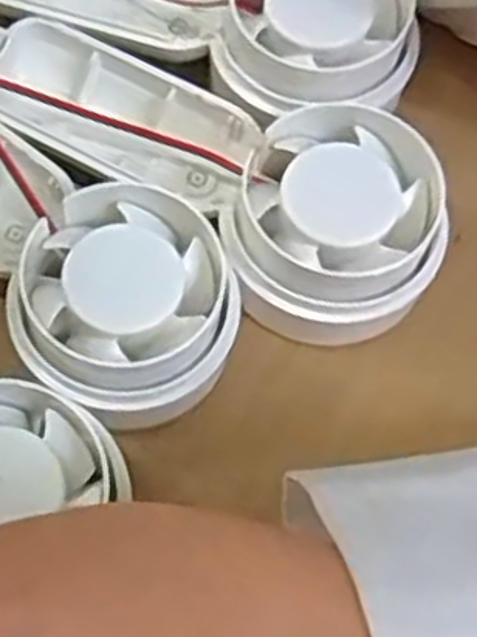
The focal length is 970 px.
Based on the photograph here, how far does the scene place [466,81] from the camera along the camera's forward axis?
0.815 ft

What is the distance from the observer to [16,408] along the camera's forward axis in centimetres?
18.8

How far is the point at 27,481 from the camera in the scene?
6.87 inches

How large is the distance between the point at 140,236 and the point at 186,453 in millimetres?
47

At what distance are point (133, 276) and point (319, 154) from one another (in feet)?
0.16

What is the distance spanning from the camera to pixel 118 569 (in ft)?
0.40

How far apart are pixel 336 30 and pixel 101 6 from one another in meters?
0.07

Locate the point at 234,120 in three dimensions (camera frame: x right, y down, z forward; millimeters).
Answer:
(-1, -45, 222)

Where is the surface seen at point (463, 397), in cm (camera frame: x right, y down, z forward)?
(4.8, 1.7, 21.5)

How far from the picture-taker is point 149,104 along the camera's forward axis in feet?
0.75

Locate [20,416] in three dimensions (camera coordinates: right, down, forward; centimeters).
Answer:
(-4.3, 1.9, 18.9)

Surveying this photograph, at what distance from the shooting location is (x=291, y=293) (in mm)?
201

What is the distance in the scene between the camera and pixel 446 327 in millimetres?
221

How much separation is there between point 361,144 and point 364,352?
0.04 m

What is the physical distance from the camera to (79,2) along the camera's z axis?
247 millimetres

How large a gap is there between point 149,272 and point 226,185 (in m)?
0.04

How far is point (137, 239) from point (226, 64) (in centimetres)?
5.4

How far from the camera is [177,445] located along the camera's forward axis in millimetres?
206
